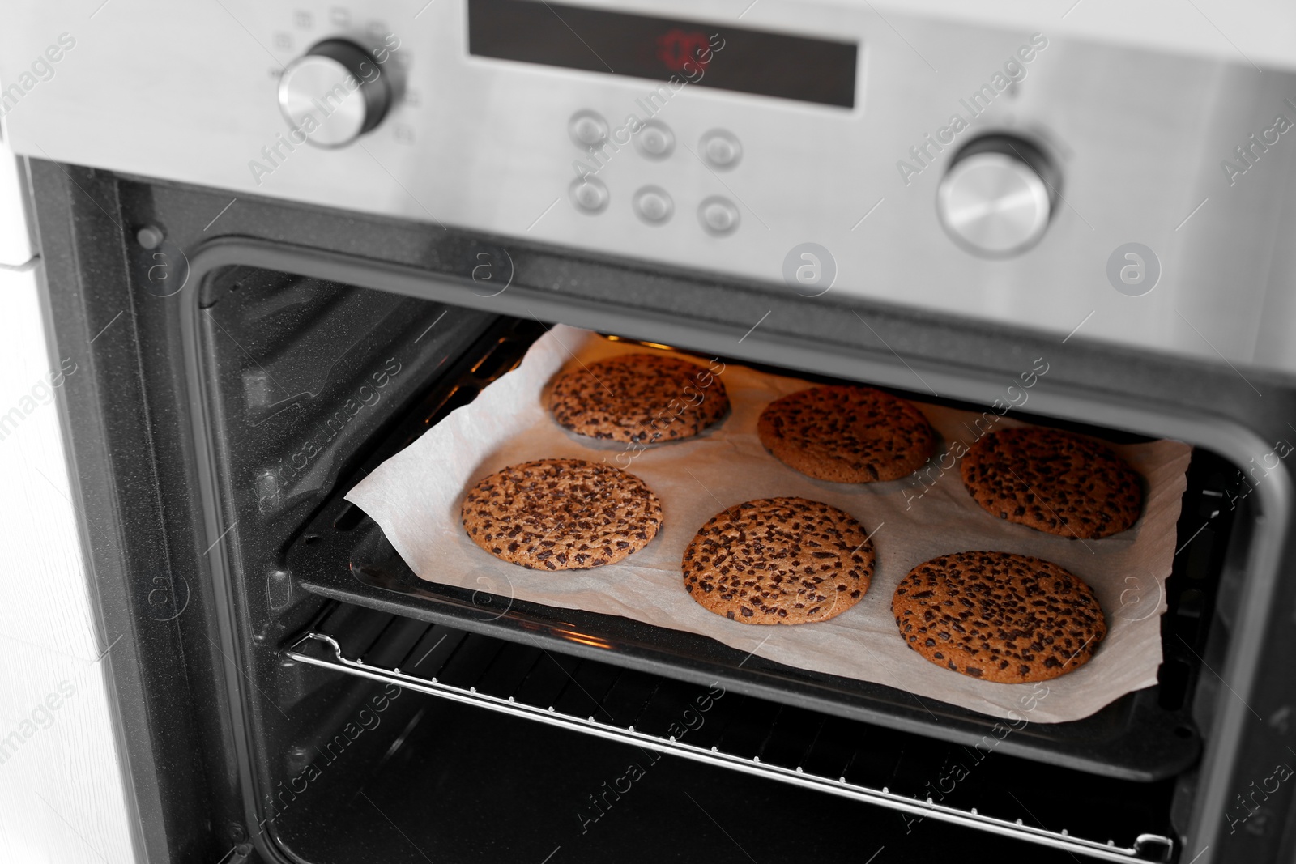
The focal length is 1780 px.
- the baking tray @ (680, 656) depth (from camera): 84.9 cm
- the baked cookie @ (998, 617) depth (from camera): 88.6 cm
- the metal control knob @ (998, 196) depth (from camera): 62.8 cm
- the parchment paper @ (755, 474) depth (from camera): 102.6 cm
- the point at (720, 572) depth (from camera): 92.0 cm
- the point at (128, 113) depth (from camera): 71.6 cm
